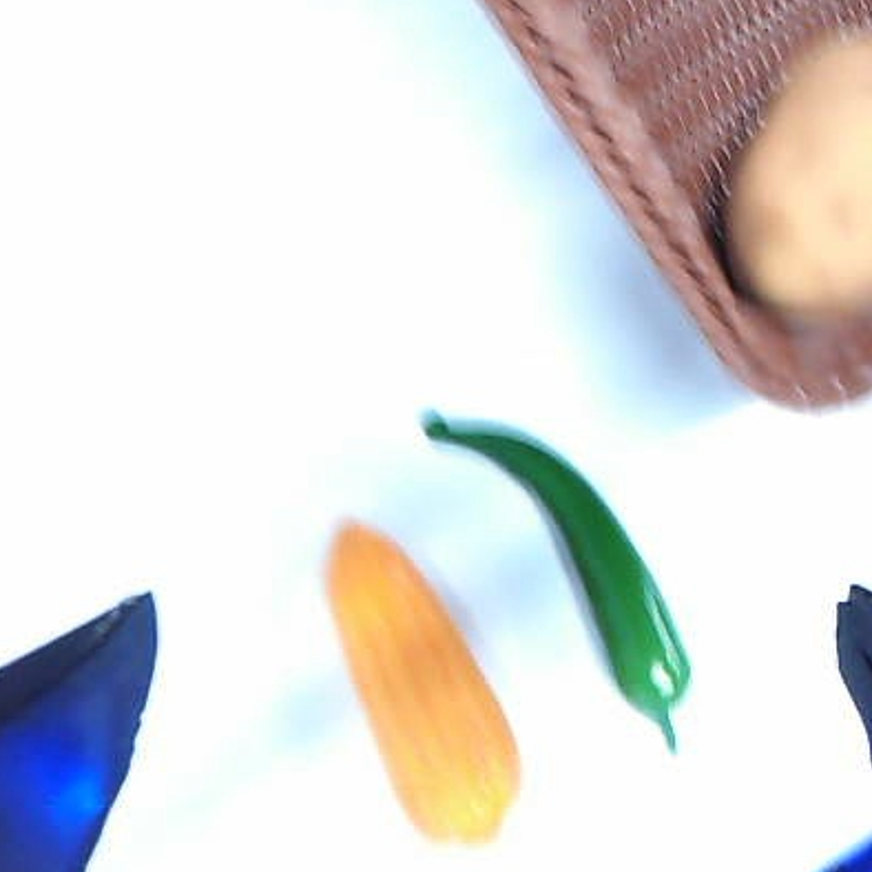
Is the gripper located right or left of the corn seen at (x=443, y=733) in the camera view?
=> right
After the gripper moves 7.9 cm in its pointing direction, are the fingertips short of the point level with the corn seen at (x=443, y=733)?
=> yes
